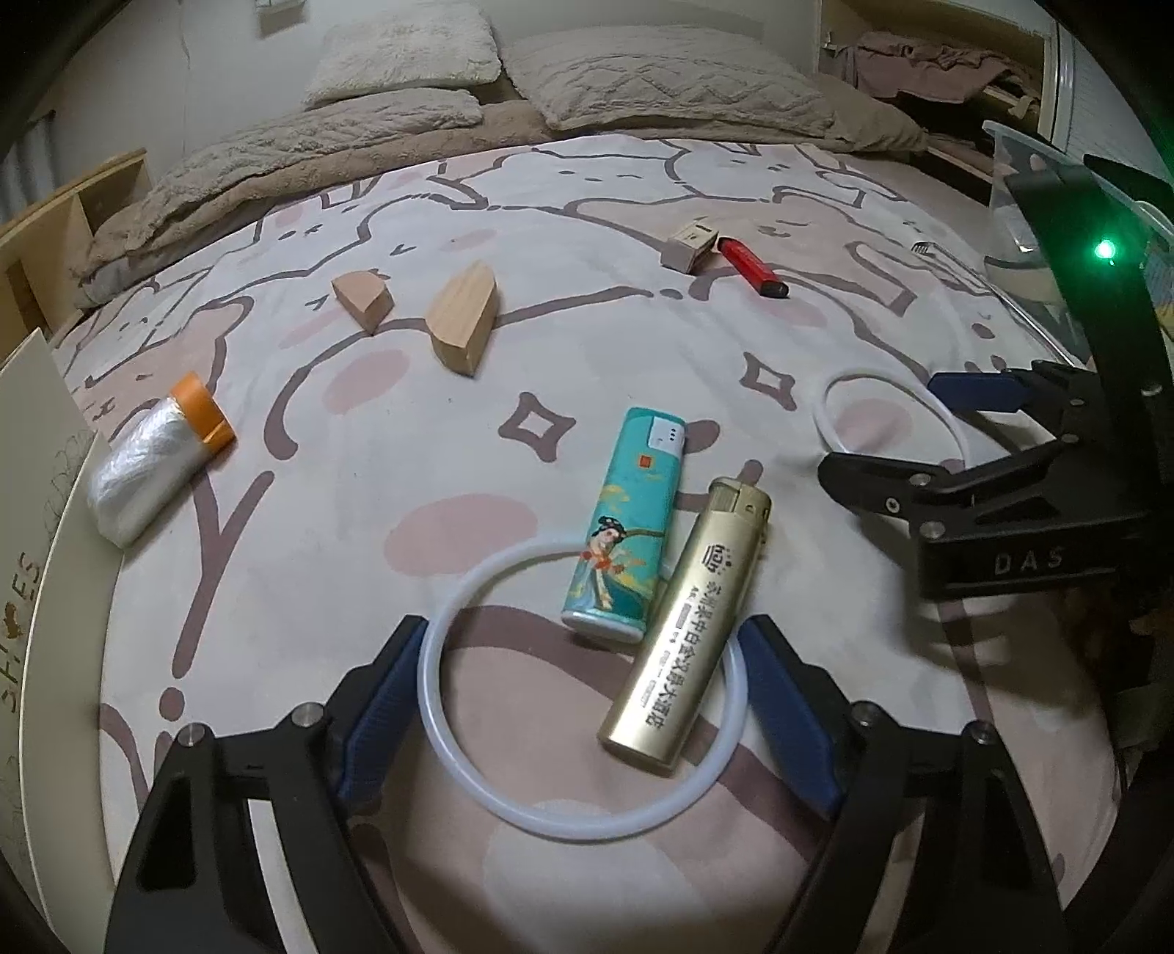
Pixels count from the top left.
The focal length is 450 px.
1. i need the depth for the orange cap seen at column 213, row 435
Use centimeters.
15 centimeters
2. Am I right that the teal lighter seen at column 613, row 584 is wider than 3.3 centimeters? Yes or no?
no
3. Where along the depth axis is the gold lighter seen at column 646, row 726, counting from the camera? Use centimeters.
9 centimeters
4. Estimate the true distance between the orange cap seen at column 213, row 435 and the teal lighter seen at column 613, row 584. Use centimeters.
19 centimeters
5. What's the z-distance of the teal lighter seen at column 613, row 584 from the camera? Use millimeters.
109 millimeters
